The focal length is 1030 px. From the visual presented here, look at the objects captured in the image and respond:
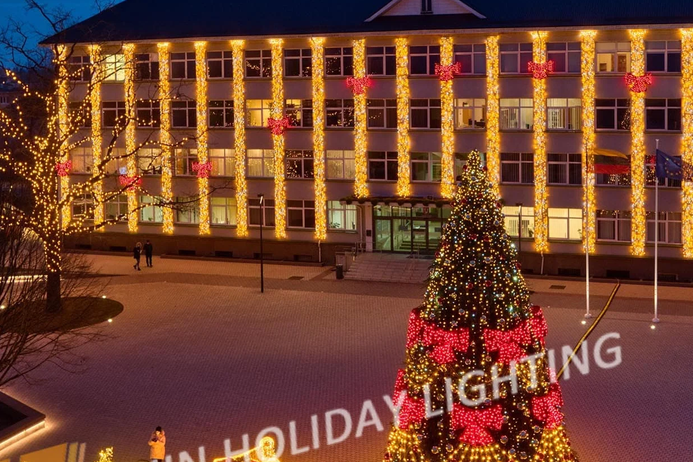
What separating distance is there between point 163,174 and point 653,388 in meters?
29.0

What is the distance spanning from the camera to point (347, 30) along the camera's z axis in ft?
144

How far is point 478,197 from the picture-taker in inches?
675

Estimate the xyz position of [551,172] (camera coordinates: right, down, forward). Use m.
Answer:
(8.33, -2.40, 41.79)

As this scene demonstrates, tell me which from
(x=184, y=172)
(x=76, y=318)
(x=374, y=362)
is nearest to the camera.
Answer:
(x=374, y=362)

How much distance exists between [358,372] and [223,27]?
2378 cm

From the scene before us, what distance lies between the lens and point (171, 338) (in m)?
31.7

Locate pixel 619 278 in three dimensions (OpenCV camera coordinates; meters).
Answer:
(10.91, 1.87, 40.76)

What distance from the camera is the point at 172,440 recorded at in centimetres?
2187

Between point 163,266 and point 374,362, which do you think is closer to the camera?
point 374,362

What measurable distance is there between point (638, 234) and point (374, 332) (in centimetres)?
1392

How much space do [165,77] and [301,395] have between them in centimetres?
2625

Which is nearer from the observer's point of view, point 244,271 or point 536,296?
point 536,296

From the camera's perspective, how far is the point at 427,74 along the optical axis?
43.3 m

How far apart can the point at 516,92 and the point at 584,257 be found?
23.9 ft

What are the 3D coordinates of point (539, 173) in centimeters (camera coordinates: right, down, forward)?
(785, -233, 4181)

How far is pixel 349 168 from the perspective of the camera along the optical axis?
45.3 metres

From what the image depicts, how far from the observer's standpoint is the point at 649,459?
19.9 meters

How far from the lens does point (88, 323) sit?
3369cm

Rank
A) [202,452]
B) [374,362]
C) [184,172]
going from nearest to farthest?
[202,452] → [374,362] → [184,172]

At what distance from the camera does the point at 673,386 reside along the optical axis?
25148 millimetres

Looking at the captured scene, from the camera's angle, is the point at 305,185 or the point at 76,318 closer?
the point at 76,318

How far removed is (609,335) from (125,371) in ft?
46.5
